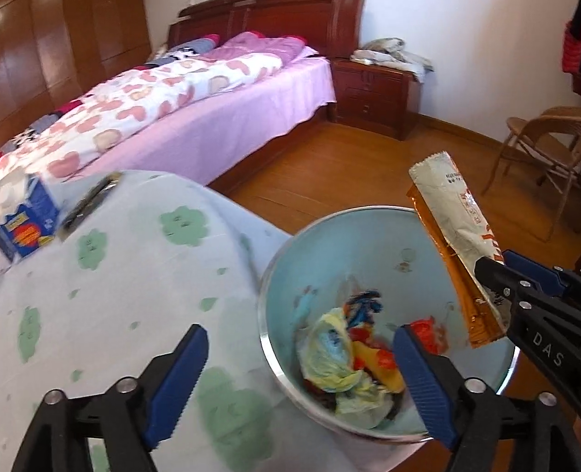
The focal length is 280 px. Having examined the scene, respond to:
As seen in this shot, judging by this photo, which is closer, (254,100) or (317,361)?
(317,361)

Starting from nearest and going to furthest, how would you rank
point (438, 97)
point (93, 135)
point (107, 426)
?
point (107, 426) < point (93, 135) < point (438, 97)

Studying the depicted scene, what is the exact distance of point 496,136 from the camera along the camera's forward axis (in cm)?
155.6

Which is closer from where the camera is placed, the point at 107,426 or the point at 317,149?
the point at 107,426

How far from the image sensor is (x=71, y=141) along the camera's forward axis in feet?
2.387

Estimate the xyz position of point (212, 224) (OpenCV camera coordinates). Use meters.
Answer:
(-0.071, -0.011, 0.254)

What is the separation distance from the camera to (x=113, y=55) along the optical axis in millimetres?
2380

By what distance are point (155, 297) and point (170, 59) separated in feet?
7.178

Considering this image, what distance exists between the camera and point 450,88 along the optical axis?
154.5 centimetres

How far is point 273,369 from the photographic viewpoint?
0.550ft

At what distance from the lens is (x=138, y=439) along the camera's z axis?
0.048 m

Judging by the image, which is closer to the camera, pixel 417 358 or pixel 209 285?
pixel 417 358

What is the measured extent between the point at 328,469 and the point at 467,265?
0.175 m

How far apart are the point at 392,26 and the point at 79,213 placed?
2.064m

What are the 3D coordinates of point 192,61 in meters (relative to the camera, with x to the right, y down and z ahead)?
(-0.598, -1.061, 1.409)

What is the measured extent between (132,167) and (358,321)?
0.874 meters

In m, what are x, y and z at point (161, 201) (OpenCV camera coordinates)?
(-0.140, -0.039, 0.285)

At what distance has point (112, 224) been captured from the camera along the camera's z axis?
0.272 m

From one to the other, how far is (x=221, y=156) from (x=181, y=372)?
120.5 cm

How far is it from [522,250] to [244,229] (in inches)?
48.63

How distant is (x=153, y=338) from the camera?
6.83 inches

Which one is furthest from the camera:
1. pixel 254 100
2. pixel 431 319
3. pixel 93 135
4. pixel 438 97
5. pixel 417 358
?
pixel 438 97

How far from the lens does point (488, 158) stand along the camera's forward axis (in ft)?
4.992
